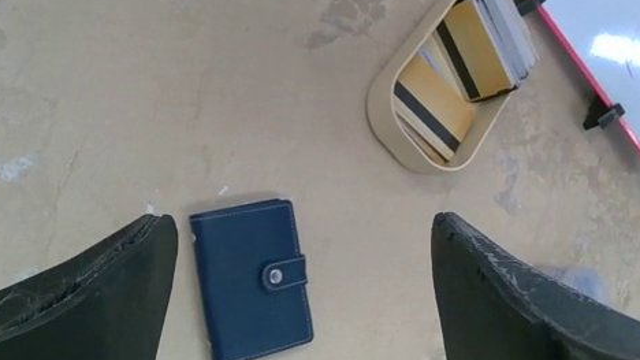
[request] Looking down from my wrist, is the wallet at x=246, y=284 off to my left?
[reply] Yes
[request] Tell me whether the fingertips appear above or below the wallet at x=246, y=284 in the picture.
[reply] Above
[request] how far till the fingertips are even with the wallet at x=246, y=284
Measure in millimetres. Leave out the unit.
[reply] 114
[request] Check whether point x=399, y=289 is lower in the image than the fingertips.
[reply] Yes
